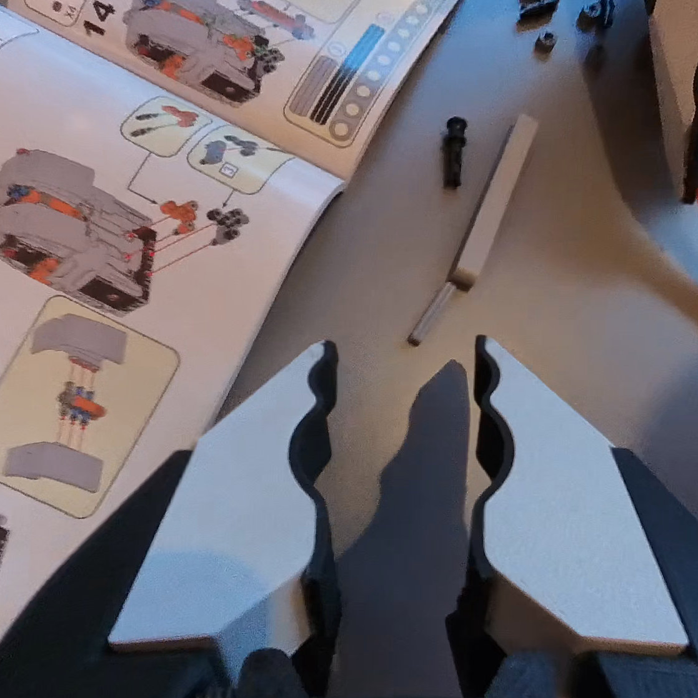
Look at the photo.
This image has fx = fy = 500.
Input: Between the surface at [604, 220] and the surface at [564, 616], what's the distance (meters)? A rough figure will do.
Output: Somewhere around 0.16 m.
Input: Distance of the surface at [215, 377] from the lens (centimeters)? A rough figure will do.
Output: It's 15 cm away.
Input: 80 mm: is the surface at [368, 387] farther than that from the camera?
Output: yes
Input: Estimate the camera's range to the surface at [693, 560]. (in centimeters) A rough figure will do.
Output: Close to 6 cm.
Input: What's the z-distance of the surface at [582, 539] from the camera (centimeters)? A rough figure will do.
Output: It's 7 cm away.
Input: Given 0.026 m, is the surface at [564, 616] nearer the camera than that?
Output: no
